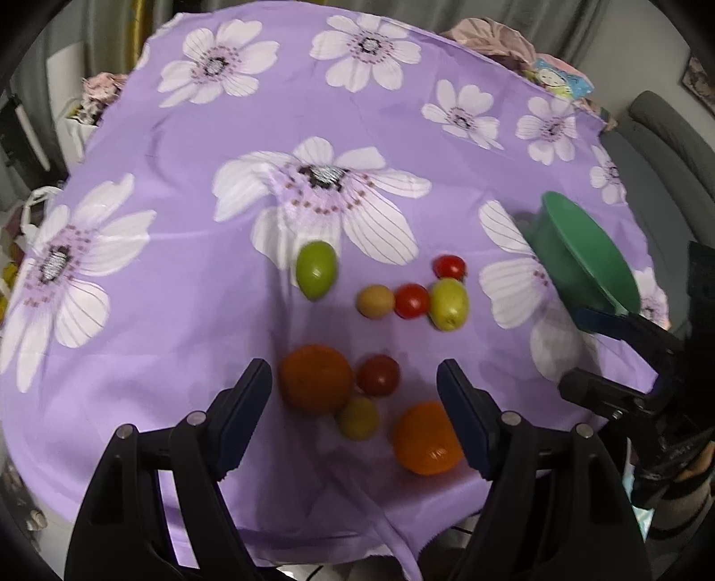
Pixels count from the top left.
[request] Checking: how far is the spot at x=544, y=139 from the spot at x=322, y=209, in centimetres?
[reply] 74.2 centimetres
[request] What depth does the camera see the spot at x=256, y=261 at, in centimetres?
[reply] 17.5 centimetres
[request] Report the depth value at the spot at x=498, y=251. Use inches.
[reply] 10.6 inches
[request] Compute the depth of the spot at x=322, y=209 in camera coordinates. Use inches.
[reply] 9.7 inches
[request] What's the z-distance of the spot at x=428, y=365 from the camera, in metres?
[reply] 0.194 metres
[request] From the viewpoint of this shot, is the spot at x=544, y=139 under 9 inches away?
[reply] no
